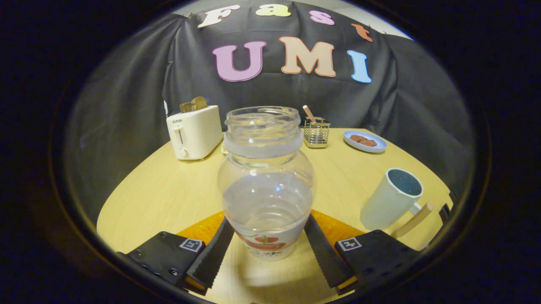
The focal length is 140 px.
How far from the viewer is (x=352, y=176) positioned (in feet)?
0.984

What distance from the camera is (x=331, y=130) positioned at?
693 mm

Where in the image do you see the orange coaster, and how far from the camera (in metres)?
[203, 228], 0.093 metres

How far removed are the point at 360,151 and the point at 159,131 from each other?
985 mm

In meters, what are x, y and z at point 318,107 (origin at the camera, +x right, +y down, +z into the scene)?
(0.257, -0.334, 0.723)

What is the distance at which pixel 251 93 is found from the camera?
0.656 m

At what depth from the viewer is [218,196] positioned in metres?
0.246

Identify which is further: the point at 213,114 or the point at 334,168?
the point at 213,114

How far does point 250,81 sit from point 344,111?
23.23 inches

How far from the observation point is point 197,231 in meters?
0.086

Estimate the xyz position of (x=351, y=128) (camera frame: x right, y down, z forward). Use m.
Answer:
(0.466, -0.201, 0.730)

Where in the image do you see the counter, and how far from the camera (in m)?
(160, 190), 0.238 m

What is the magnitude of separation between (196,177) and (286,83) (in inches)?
26.28

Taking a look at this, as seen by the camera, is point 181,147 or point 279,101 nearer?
point 181,147

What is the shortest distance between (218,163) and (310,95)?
0.632 metres

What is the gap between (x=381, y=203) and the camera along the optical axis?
0.140 meters

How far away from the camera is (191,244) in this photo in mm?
60

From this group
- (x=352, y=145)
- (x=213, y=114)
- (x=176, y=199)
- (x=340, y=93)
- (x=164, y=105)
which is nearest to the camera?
(x=176, y=199)

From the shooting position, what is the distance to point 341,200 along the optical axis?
8.99 inches
